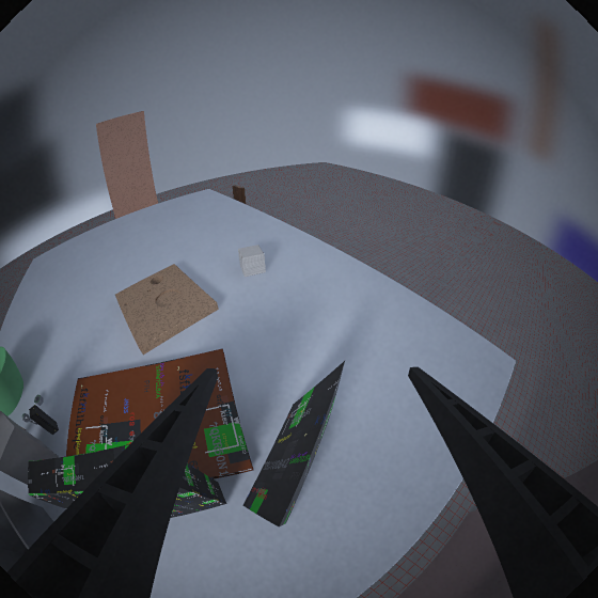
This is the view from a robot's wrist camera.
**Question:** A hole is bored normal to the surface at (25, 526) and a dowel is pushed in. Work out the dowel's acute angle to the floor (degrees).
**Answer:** 0°

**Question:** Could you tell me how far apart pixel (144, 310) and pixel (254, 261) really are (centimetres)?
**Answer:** 22 centimeters

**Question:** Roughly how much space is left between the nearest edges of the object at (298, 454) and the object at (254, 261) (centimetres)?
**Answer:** 28 centimeters

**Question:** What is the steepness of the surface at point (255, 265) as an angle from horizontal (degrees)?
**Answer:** 90°

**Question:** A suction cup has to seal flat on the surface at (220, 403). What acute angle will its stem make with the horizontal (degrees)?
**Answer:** 90°

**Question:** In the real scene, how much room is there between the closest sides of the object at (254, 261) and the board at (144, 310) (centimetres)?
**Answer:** 9 centimeters

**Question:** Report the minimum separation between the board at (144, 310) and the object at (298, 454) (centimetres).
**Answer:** 21 centimeters

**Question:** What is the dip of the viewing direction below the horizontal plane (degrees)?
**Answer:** 40°

